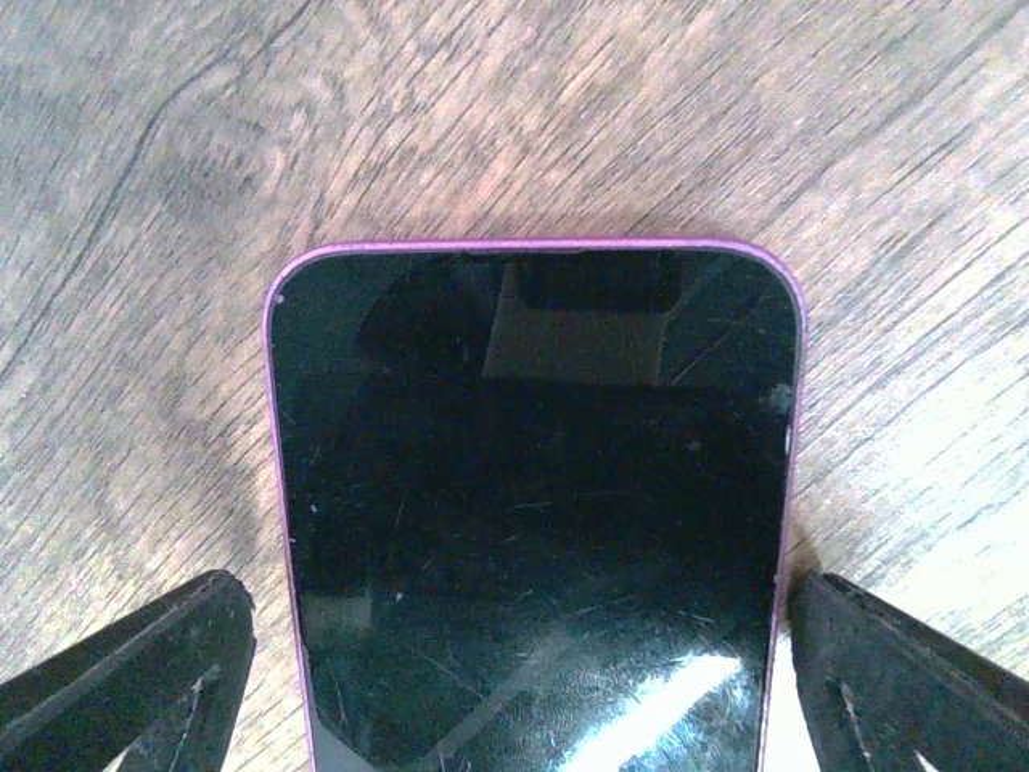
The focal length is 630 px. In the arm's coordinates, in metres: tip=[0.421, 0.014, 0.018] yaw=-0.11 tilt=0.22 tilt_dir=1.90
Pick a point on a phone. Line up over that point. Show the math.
Phone: at (534, 433)
Going straight down, the gripper lands at: (521, 612)
Error right in the image ≈ 0.002 m
Error up in the image ≈ 0.029 m
Image right, in the arm's axes = (cos(yaw), sin(yaw)) = (cos(-0.11), sin(-0.11)) = (0.994, -0.110)
Image up, in the arm's axes = (-sin(yaw), cos(yaw)) = (0.110, 0.994)
Move = error right × image right + error up × image up = 0.002 × (0.994, -0.110) + 0.029 × (0.110, 0.994) = (0.005, 0.029) m
Goal = tip + move = (0.421, 0.014) + (0.005, 0.029) = (0.426, 0.043) m
Length of the move = √(0.005² + 0.029²) = 0.029 m
Already lined up (within 0.02 m)? 0.029 ≥ 0.02, so no
